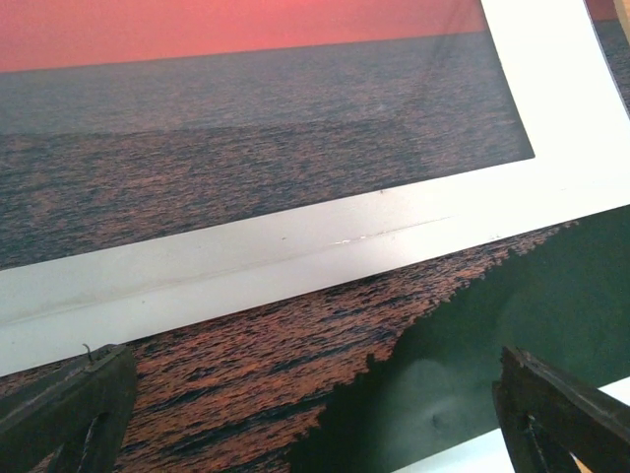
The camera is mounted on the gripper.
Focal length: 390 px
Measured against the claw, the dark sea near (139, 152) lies left.
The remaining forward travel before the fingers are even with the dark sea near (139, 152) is 39 mm.
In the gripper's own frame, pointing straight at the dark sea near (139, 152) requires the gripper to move up.
